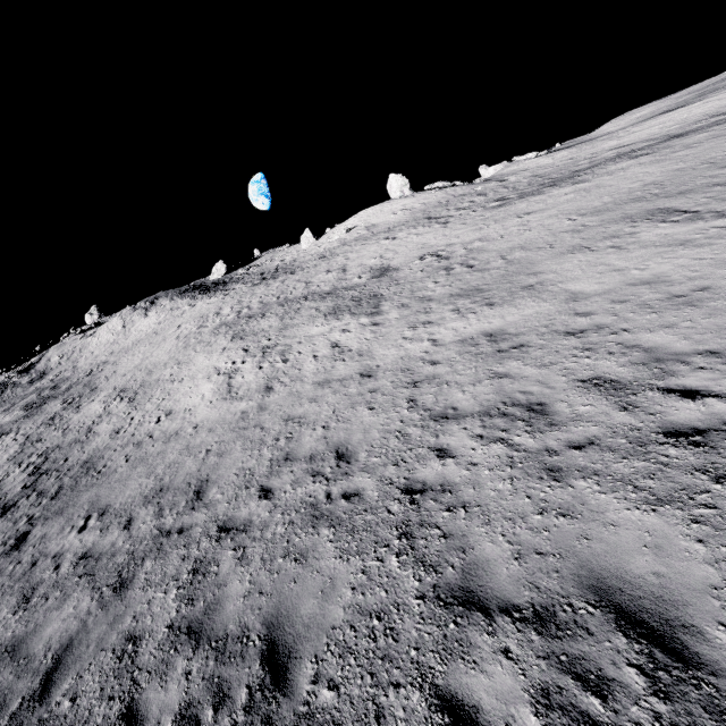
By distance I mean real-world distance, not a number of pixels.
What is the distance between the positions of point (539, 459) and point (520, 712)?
3.42m

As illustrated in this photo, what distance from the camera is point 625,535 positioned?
14.0 ft

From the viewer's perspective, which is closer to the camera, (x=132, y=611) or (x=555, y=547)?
(x=555, y=547)

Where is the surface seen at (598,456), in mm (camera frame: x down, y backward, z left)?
(1416, -5492, -3561)

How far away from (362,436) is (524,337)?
16.9ft

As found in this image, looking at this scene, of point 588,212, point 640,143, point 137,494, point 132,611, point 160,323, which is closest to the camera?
point 132,611

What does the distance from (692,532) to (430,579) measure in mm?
3007

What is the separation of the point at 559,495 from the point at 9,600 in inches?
459

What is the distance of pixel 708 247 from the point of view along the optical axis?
9891mm

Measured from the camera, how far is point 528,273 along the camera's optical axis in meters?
13.5

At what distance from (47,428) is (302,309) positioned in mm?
16662

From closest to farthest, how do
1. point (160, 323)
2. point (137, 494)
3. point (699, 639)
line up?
point (699, 639), point (137, 494), point (160, 323)

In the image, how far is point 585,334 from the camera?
28.6 ft

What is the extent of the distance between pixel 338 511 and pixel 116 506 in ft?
25.6

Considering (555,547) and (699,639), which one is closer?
(699,639)

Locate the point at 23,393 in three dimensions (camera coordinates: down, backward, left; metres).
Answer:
(2.92, -35.25, 32.99)

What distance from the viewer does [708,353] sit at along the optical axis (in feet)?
21.3

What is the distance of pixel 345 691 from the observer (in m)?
3.92

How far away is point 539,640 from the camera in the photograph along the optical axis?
12.0 ft

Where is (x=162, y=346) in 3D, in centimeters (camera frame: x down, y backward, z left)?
(-140, -3094, 1706)

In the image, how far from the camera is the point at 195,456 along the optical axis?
11500mm

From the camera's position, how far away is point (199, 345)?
26.4 meters

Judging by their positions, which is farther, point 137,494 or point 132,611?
point 137,494
